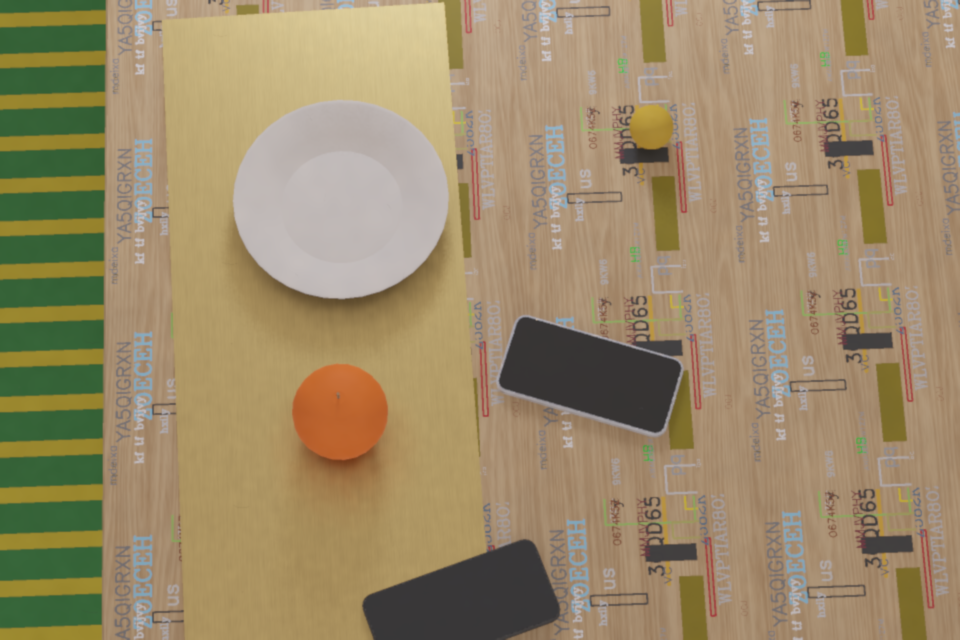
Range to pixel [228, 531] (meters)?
2.35
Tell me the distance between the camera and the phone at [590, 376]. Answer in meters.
2.40
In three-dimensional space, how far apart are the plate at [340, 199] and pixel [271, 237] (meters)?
0.07
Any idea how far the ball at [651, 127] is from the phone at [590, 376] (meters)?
0.23
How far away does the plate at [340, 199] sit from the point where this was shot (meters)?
2.46
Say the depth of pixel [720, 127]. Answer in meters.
2.49
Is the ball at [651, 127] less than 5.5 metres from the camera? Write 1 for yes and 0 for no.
1
